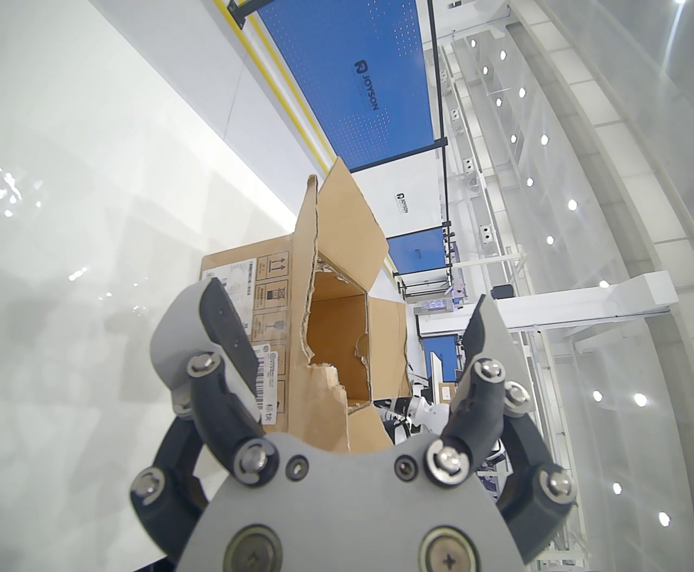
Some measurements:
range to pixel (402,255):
4.444 m
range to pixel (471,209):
7.932 m
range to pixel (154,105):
0.333 m
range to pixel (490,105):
8.265 m
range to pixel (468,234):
7.879 m
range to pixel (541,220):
7.402 m
